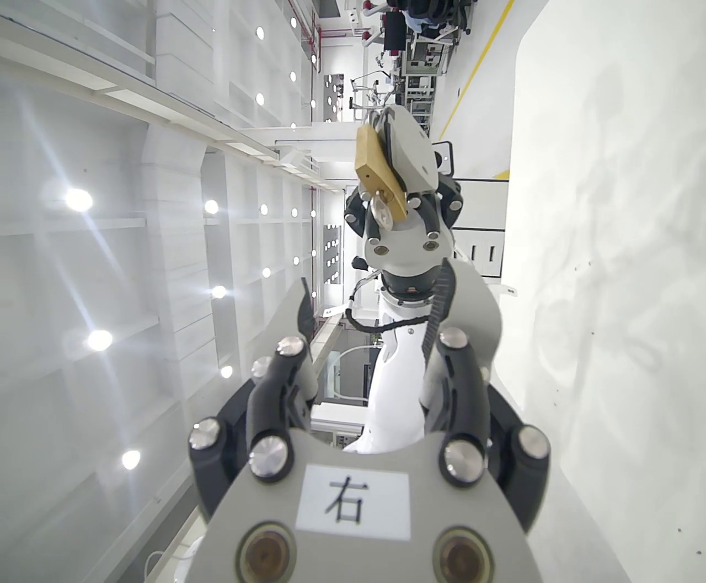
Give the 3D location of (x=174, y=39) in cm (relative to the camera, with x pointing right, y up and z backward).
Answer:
(-237.8, 324.4, -315.0)

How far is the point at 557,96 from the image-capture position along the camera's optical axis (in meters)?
0.311

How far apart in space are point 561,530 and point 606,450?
148 millimetres

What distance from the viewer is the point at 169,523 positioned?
3280 mm

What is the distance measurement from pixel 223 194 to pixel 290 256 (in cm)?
202.9

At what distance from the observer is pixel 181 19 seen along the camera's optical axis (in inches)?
126.11

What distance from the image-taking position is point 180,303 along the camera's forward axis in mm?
3560

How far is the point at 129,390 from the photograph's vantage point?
3.003 m

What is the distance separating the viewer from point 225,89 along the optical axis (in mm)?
4065

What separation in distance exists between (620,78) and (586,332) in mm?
247

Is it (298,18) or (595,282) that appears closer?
(595,282)

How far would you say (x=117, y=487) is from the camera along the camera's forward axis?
9.164ft

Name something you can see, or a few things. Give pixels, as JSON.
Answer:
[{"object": "key", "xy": [380, 214]}, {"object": "lock", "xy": [377, 162]}]

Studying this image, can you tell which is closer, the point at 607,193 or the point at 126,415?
the point at 607,193

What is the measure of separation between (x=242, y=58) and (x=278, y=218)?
287.4cm

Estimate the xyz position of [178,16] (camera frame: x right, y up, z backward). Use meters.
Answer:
(-2.354, 3.608, -3.153)

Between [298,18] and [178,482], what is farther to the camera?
[298,18]

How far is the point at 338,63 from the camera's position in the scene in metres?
6.021
